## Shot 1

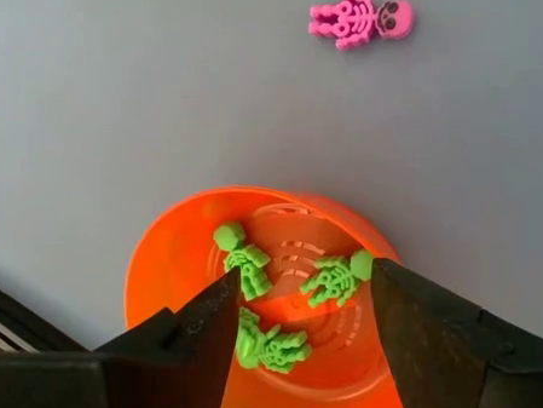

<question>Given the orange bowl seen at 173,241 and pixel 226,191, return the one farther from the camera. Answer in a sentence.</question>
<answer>Comparing pixel 226,191 and the orange bowl seen at 173,241, the more distant object is the orange bowl seen at 173,241.</answer>
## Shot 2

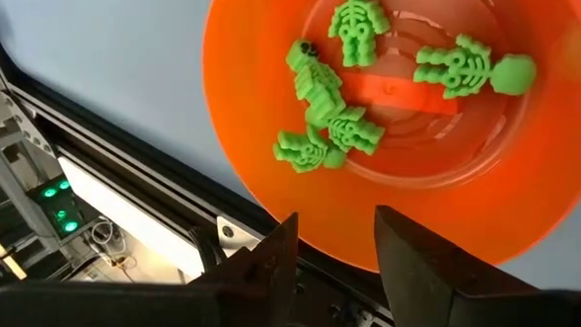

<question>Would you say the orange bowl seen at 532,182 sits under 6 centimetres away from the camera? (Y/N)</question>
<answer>N.</answer>
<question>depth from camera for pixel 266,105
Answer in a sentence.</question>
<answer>Pixel 266,105 is at a depth of 13.6 centimetres.</answer>
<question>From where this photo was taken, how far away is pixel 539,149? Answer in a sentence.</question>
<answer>Along the camera's viewing axis, pixel 539,149 is 9.4 centimetres out.</answer>
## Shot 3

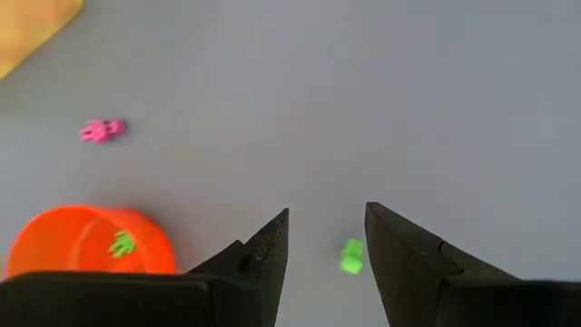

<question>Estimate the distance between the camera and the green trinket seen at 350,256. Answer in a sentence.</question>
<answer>From the lens, the green trinket seen at 350,256 is about 20.5 centimetres away.</answer>
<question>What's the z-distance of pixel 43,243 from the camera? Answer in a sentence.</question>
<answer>In this image, the depth of pixel 43,243 is roughly 22.7 centimetres.</answer>
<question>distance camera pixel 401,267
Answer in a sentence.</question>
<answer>From the viewpoint of this photo, pixel 401,267 is 7.5 centimetres away.</answer>
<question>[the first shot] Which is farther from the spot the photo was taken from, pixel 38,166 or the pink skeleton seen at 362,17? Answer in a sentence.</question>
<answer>Of pixel 38,166 and the pink skeleton seen at 362,17, the more distant from the viewpoint is pixel 38,166.</answer>
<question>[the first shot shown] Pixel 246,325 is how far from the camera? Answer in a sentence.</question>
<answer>From the look of it, pixel 246,325 is 17.2 centimetres from the camera.</answer>
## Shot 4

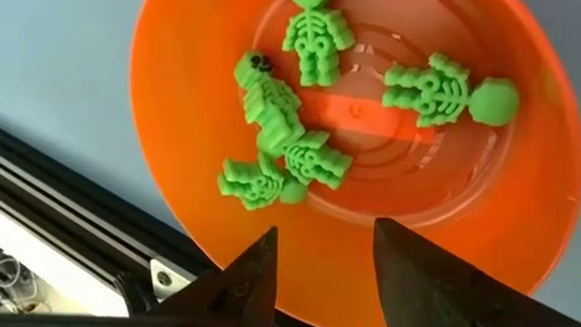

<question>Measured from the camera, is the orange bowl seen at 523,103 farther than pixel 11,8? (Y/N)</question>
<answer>N.</answer>
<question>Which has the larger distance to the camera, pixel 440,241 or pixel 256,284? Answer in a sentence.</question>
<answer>Between pixel 440,241 and pixel 256,284, the greater distance from the camera belongs to pixel 440,241.</answer>
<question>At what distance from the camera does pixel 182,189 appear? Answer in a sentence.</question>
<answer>The depth of pixel 182,189 is 13.8 centimetres.</answer>
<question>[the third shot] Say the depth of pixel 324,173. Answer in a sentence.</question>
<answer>From the lens, pixel 324,173 is about 22.0 centimetres away.</answer>
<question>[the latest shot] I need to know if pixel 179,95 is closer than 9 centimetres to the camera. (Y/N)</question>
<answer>N.</answer>
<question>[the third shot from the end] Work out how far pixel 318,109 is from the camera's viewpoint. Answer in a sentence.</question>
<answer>Pixel 318,109 has a depth from the camera of 13.0 centimetres.</answer>
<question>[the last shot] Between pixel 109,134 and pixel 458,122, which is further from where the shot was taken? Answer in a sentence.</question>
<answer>From the camera's viewpoint, the farther of pixel 458,122 and pixel 109,134 is pixel 109,134.</answer>
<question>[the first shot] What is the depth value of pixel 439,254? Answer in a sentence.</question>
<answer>The distance between the lens and pixel 439,254 is 14.8 centimetres.</answer>
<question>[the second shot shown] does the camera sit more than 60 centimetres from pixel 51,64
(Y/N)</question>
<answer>N.</answer>
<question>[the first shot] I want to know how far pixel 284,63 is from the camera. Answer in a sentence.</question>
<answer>Pixel 284,63 has a depth from the camera of 15.6 centimetres.</answer>
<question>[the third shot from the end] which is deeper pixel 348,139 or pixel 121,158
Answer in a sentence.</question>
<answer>For pixel 348,139 versus pixel 121,158, the deeper object is pixel 121,158.</answer>
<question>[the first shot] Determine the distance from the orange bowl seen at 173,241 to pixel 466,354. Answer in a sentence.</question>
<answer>The orange bowl seen at 173,241 and pixel 466,354 are 11.9 centimetres apart.</answer>
